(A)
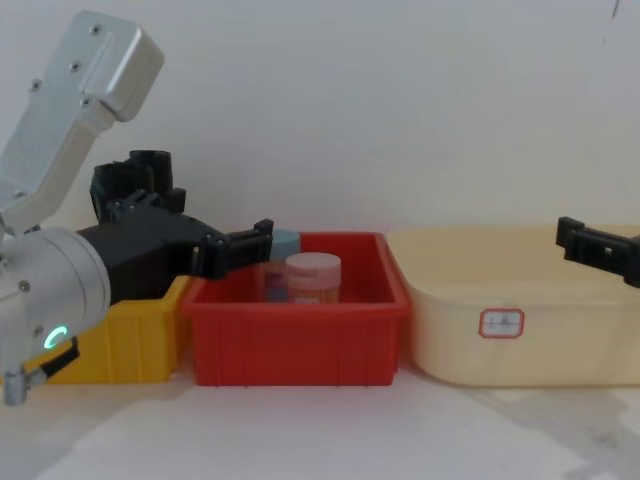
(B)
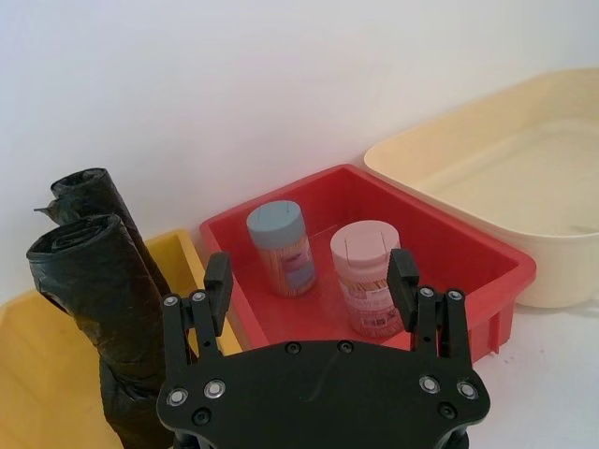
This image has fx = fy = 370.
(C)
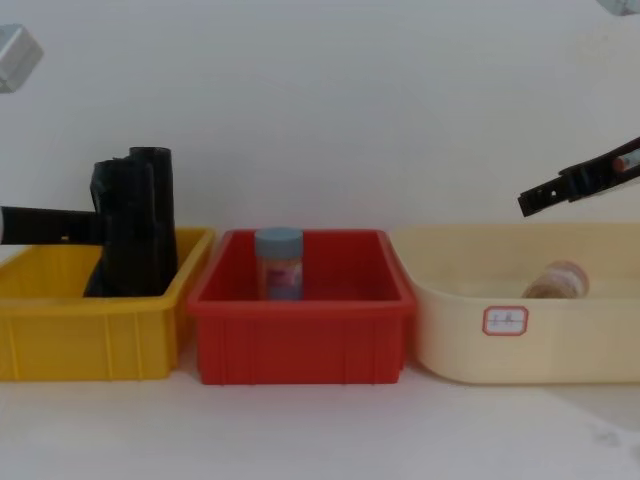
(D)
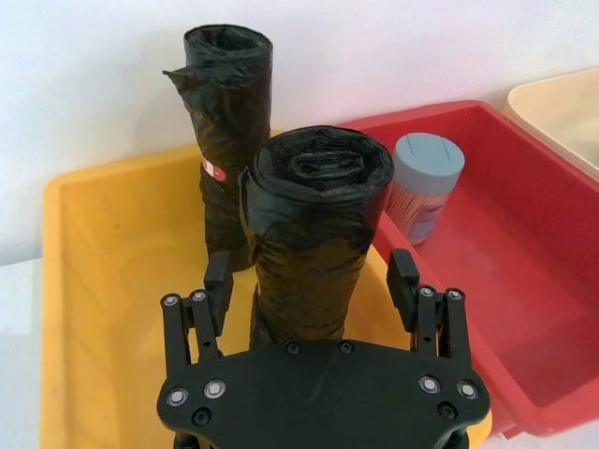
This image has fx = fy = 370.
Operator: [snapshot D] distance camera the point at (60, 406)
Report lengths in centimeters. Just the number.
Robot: 15.4
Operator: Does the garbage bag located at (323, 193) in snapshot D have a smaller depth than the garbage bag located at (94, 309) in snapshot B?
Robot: Yes
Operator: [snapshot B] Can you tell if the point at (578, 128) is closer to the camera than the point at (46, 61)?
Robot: No
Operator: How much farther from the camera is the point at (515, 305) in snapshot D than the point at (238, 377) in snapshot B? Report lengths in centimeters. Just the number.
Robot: 16.7
